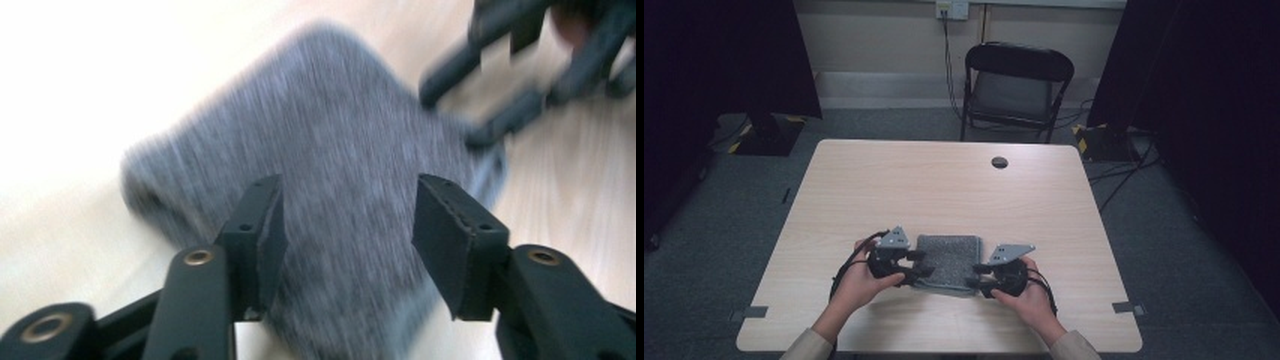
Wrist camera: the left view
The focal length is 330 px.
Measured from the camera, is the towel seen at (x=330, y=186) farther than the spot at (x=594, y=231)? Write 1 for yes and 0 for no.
0
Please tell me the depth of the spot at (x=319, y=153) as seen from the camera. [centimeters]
Approx. 13.1 centimeters
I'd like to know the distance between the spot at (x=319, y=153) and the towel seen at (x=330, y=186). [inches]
Approx. 0.6 inches
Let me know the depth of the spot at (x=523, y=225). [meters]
Approx. 0.167 meters
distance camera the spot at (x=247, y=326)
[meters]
Approx. 0.118 meters
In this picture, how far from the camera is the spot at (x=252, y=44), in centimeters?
Approx. 21.8 centimeters
